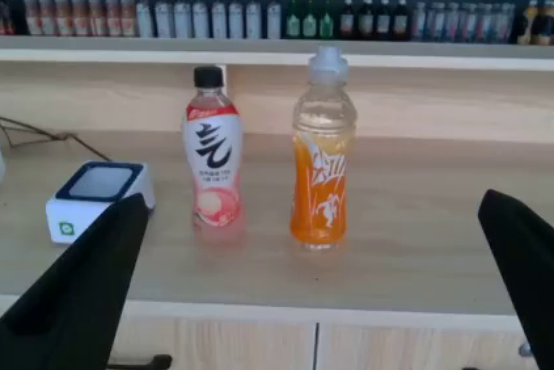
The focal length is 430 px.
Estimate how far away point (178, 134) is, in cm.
79.5
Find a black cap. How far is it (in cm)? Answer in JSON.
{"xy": [206, 78], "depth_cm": 42.6}
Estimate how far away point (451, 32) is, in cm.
187.6
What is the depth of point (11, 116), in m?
0.812
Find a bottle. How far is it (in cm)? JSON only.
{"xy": [212, 129], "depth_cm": 43.0}
